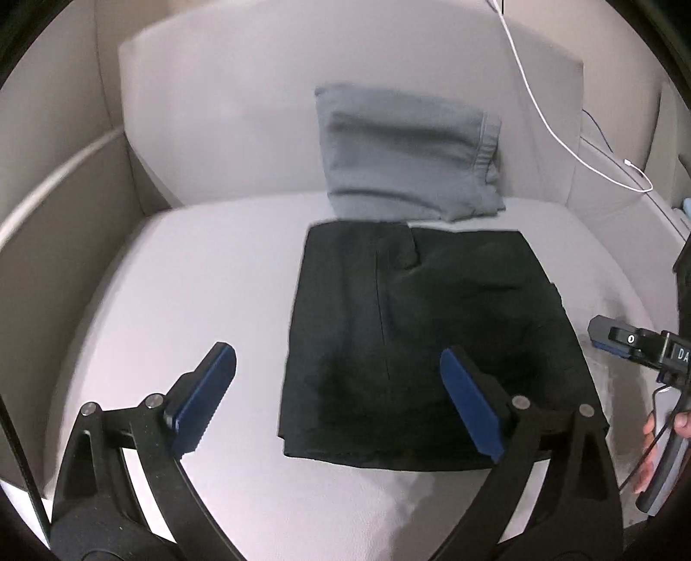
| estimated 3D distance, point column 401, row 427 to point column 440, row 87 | 49.7cm |
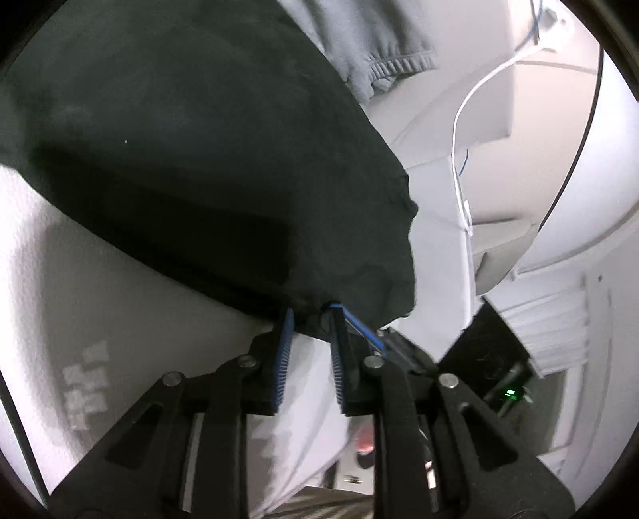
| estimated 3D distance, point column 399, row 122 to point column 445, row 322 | 48.1cm |
